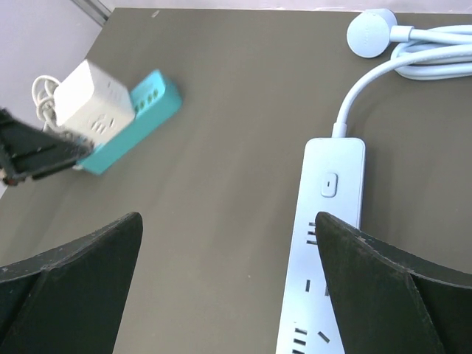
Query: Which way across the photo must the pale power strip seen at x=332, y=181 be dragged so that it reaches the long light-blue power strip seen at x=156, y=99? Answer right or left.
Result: left
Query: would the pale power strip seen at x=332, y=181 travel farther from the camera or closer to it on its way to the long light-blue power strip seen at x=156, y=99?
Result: farther
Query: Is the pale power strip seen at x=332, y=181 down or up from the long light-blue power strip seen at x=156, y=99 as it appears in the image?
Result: down
